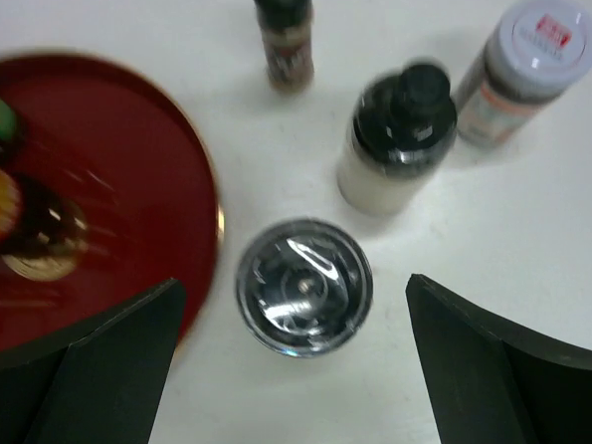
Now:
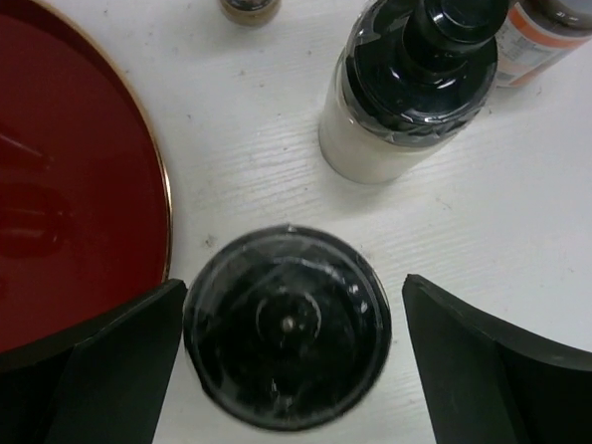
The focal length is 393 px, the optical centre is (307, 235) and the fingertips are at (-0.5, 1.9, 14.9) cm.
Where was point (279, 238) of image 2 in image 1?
[302, 229]
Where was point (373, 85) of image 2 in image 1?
[371, 135]
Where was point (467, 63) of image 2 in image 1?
[432, 121]
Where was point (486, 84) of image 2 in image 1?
[447, 135]
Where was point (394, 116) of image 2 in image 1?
[385, 155]
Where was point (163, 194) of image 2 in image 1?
[215, 217]
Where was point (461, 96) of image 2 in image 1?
[430, 142]
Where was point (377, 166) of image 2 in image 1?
[381, 199]
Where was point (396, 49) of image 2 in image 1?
[385, 113]
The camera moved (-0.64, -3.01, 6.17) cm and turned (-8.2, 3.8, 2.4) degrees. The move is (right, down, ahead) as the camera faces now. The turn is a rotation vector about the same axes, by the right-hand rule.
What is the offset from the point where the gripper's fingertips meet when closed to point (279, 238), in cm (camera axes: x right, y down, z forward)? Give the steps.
Match in image 1: (302, 229)
Lens distortion: small
Without the rotation = (302, 229) rotated by (8.2, -3.8, -2.4) degrees = (274, 173)
Disparity in y = 173 - 238 = -65 px
Pixels from centre = 173 - 235 = -62 px
Depth = (focal length * move down - pixels from centre * move ahead) / disparity = (393 * (-3.01) - (-62) * 6.17) / (-65) = (-1182.93 - (-382.54)) / (-65) = -800.39 / (-65) = 12.3 cm
Right of the camera = (x - centre x) * depth / focal length = (279 - 307) * 12.3 / 393 = -0.9 cm
Down from the camera = (y - centre y) * depth / focal length = (238 - 235) * 12.3 / 393 = 0.1 cm
Offset = (right, down, depth) - fingertips = (-0.9, 0.1, 12.3) - (-0.5, 1.9, 14.9) = (-0.4, -1.8, -2.6) cm
Between the fingers? no
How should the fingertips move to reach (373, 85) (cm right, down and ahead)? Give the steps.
Match in image 1: (371, 135)
Lens distortion: small
Without the rotation = (371, 135) rotated by (8.2, -3.8, -2.4) degrees = (341, 71)
Disparity in x = 341 - 373 = -32 px
Pixels from centre = 341 - 307 = 34 px
Depth = (focal length * move right - pixels from centre * move ahead) / disparity = (393 * (-0.64) - 34 * 6.17) / (-32) = (-251.52 - 209.78) / (-32) = -461.3 / (-32) = 14.4 cm
Right of the camera = (x - centre x) * depth / focal length = (373 - 307) * 14.4 / 393 = 2.4 cm
Down from the camera = (y - centre y) * depth / focal length = (85 - 235) * 14.4 / 393 = -5.5 cm
Offset = (right, down, depth) - fingertips = (2.4, -5.5, 14.4) - (-0.5, 1.9, 14.9) = (2.9, -7.4, -0.5) cm
Between the fingers? no
